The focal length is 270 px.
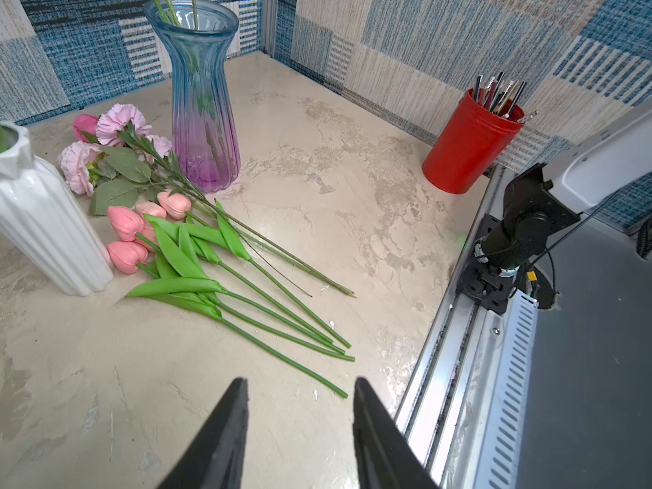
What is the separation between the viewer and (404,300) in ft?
1.347

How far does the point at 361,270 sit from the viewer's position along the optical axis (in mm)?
422

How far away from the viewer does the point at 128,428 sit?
0.249 metres

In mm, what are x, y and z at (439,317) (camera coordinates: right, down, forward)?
(159, 96, 409)

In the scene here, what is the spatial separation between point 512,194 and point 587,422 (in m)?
0.280

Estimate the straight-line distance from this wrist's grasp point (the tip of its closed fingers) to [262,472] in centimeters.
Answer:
23.0

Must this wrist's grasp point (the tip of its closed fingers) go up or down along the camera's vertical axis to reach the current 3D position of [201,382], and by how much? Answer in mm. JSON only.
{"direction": "down", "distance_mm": 90}

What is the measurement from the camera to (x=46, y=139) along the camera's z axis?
41.2 cm

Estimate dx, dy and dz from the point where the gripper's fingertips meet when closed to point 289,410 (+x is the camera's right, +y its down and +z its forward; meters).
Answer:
(-0.031, 0.117, 0.197)

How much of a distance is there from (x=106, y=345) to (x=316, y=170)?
1.349 feet

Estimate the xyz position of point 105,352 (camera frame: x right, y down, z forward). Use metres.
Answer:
(-0.237, 0.108, 0.277)

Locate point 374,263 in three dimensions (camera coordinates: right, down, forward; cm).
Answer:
(7.3, 2.7, 43.5)

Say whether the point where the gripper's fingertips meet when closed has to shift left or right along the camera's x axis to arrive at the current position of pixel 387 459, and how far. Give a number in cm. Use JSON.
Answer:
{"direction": "right", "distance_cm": 2.4}

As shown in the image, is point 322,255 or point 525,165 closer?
point 322,255

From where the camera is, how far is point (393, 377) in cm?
34.2

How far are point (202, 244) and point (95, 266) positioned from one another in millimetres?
118

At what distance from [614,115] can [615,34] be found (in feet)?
0.431

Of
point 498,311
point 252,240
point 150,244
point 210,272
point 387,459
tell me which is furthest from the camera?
point 498,311

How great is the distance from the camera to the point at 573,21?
507 mm

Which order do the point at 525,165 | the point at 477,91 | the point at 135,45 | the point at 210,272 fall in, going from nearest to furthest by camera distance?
1. the point at 210,272
2. the point at 477,91
3. the point at 135,45
4. the point at 525,165

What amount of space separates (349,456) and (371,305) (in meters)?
0.166

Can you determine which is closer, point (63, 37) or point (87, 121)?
point (87, 121)

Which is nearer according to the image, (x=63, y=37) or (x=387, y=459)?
(x=387, y=459)

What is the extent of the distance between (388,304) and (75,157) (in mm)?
467

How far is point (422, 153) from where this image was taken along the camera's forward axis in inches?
25.64

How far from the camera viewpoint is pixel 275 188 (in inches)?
18.86

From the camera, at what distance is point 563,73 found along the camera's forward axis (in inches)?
21.69
